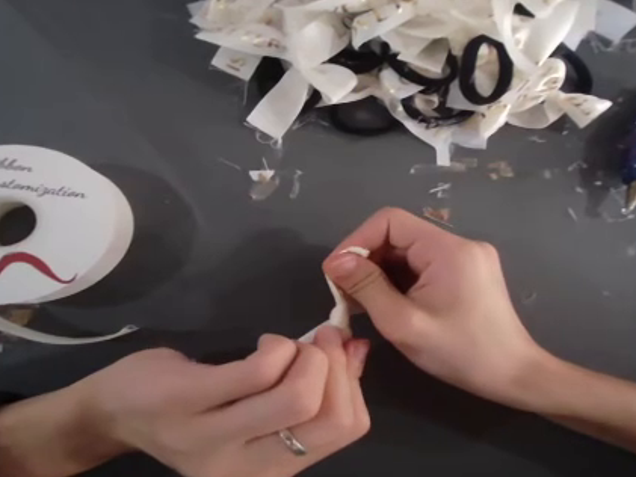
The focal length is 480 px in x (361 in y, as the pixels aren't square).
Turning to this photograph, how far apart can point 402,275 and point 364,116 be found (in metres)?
0.144

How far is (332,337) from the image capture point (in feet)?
0.735

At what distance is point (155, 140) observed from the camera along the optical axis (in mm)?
302

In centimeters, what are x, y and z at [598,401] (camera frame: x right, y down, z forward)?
(13.0, 10.0, 22.1)

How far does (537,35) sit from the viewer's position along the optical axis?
0.880ft

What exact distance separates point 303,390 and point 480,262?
11.0 centimetres

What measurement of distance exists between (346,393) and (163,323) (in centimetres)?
12.9

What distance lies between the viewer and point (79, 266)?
256 mm

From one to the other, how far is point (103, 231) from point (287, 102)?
0.150m

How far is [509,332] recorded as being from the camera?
22.4 cm

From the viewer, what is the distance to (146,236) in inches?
11.44

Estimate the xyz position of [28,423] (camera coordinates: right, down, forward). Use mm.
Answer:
(-131, 111, 224)

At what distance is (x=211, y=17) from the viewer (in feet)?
0.937

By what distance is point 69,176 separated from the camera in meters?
0.266

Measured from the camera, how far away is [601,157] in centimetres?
31.3

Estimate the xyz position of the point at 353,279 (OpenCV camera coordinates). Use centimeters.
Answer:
(1.8, 2.6, 23.0)
